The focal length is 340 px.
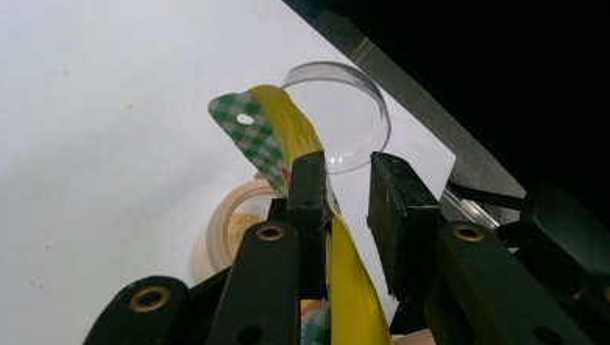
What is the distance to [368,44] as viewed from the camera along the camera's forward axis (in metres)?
1.30

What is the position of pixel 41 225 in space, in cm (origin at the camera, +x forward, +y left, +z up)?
(24.8, 19.1, -3.9)

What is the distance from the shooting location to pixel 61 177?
0.27 m

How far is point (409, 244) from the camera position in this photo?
0.08 meters

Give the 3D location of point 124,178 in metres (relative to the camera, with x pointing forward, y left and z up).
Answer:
(0.284, 0.150, -0.005)

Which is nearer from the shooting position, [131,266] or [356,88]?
[356,88]

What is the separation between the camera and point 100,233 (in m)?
0.26

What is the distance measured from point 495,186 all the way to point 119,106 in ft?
5.31

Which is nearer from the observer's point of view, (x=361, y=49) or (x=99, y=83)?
(x=99, y=83)

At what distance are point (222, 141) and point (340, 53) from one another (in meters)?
0.22

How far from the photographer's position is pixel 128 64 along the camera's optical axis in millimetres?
324

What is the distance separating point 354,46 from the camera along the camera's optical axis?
129.3cm

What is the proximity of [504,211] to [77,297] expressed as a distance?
5.292ft

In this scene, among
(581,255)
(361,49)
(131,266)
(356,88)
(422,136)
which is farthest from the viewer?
(361,49)

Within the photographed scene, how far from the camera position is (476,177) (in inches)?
60.61

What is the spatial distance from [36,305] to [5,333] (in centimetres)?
2.0

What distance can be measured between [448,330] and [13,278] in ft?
0.92

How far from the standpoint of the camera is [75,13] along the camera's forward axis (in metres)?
0.32

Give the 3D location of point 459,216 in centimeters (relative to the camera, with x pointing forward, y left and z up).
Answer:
(140.7, -65.3, -18.5)

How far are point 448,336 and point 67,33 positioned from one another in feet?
1.24

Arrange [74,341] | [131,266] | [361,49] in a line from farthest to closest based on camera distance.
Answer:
1. [361,49]
2. [131,266]
3. [74,341]

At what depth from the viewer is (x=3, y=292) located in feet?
0.74

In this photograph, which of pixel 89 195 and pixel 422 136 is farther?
pixel 422 136
